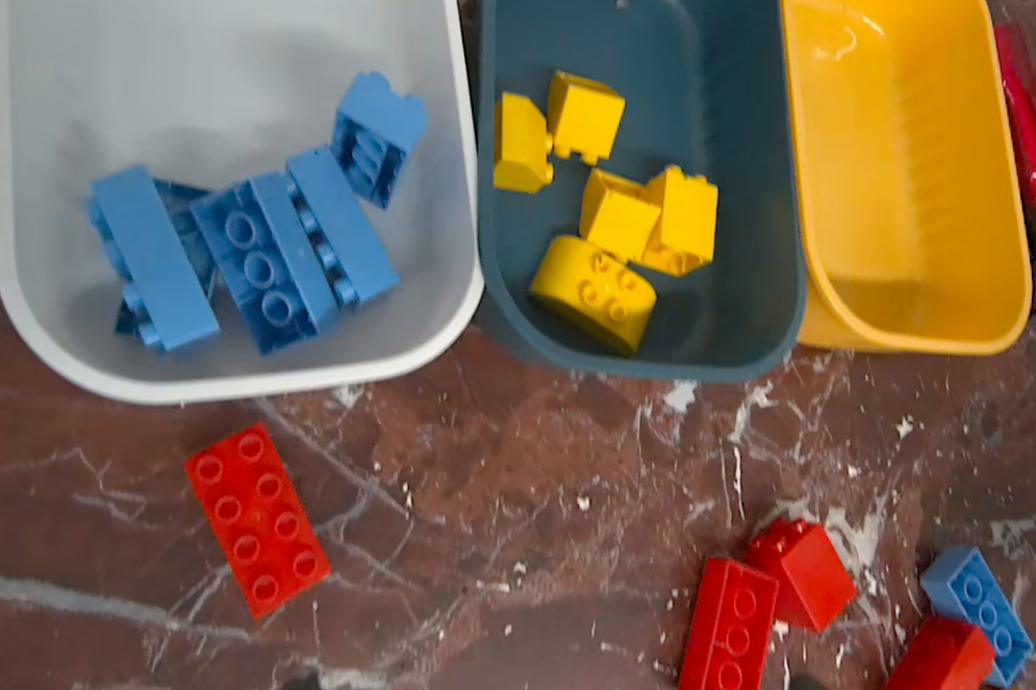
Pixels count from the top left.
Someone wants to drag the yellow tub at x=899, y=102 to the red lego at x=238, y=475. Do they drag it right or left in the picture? Left
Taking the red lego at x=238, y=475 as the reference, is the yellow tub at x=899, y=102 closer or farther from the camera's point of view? Farther
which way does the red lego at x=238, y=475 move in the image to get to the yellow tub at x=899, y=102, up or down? Up
